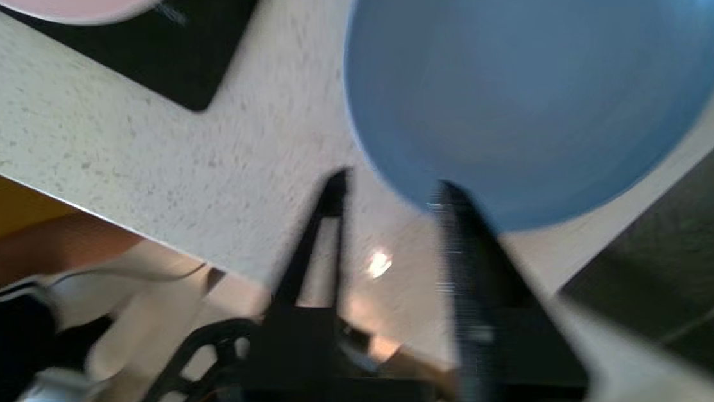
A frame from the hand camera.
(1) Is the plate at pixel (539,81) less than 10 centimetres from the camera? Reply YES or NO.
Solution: NO.
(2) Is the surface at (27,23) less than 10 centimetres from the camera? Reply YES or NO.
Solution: NO.
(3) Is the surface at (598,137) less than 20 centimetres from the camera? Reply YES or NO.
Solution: NO.
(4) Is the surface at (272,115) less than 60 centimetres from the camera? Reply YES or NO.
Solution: YES.
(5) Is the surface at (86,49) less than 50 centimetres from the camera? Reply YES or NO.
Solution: YES.
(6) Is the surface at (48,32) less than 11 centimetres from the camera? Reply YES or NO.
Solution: NO.
